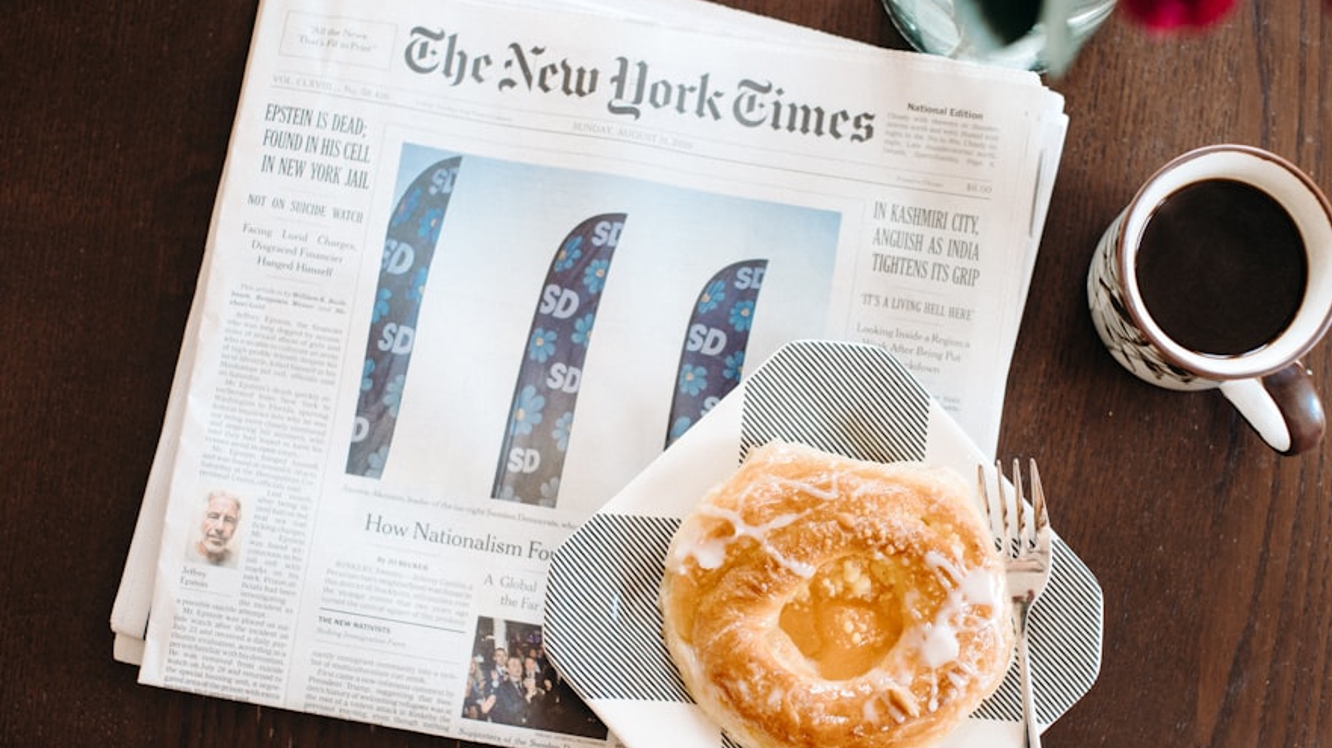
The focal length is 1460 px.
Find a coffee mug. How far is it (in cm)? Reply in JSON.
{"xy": [1223, 286], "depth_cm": 53.3}
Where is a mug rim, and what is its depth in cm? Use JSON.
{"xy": [1269, 349], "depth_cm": 51.9}
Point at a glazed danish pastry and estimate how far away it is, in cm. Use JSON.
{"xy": [836, 611], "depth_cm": 53.0}
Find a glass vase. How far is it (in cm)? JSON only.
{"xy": [962, 26], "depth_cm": 54.1}
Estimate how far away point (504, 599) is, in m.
0.567
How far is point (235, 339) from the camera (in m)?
0.573
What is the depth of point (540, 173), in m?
0.577
